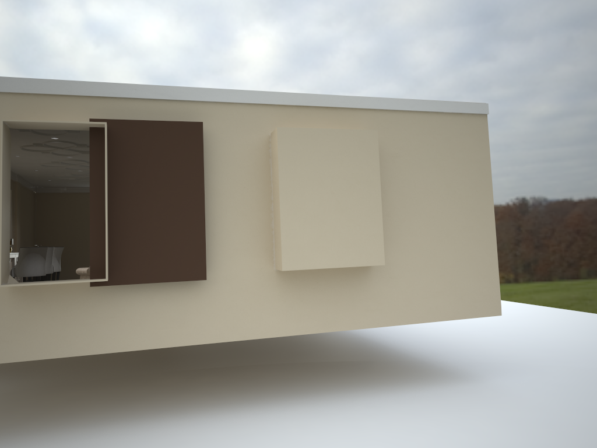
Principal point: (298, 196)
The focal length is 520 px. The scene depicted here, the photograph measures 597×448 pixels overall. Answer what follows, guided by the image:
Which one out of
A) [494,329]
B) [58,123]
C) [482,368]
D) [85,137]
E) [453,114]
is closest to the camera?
[58,123]

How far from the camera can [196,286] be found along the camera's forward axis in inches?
190

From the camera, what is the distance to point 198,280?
4.83 metres

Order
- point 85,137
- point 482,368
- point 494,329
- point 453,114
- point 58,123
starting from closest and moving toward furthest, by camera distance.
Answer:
point 58,123, point 453,114, point 482,368, point 85,137, point 494,329

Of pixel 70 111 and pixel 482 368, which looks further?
pixel 482 368

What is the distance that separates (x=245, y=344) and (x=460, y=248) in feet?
13.9

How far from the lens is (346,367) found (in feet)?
21.7

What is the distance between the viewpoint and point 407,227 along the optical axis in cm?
552

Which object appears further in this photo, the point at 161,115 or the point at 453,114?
the point at 453,114

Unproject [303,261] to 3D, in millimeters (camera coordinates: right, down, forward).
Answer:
(47, 609, 4860)

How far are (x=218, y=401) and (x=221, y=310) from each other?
1.19 m

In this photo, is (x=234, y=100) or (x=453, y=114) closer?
(x=234, y=100)

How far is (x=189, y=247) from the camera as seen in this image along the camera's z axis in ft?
15.5

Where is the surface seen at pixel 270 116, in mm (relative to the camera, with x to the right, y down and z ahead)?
(-279, -798, 5198)

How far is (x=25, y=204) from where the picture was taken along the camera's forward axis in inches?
438

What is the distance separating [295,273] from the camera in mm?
5115

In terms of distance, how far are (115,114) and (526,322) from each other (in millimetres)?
8043

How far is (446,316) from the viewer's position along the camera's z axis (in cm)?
557

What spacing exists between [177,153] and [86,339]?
71.6 inches

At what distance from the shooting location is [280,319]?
198 inches

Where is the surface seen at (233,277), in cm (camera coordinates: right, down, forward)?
(-62, 77, 493)

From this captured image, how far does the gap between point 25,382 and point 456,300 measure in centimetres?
537

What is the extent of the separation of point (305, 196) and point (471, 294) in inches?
89.0
